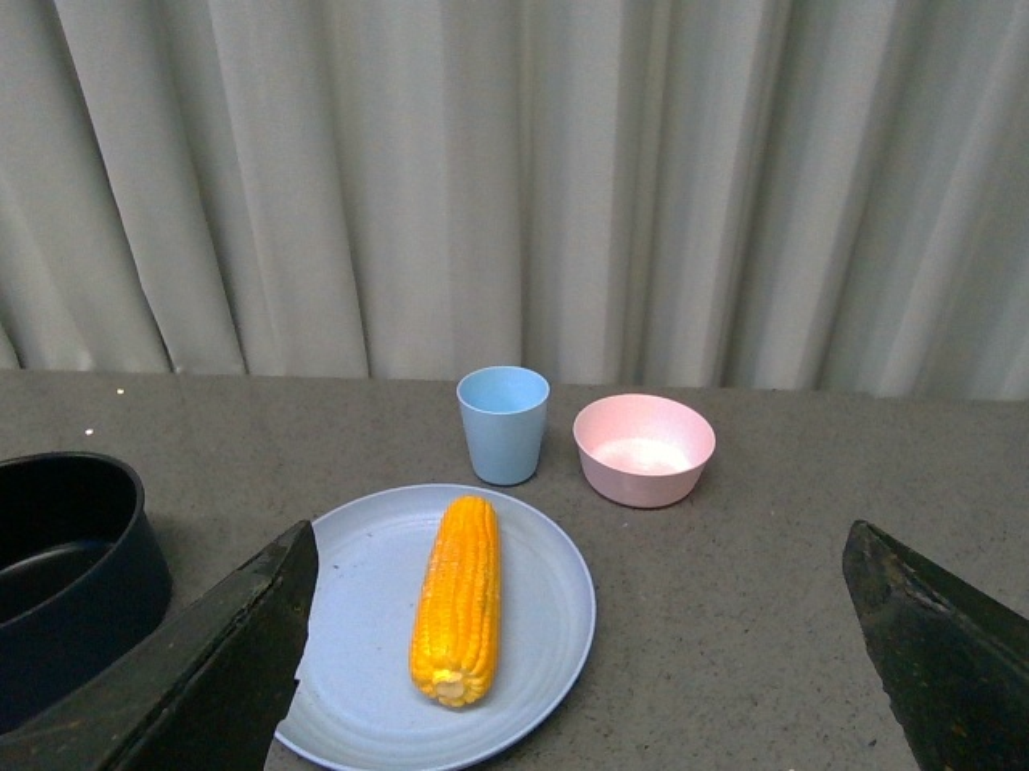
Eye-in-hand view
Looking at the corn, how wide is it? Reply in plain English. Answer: It measures about 49 millimeters.
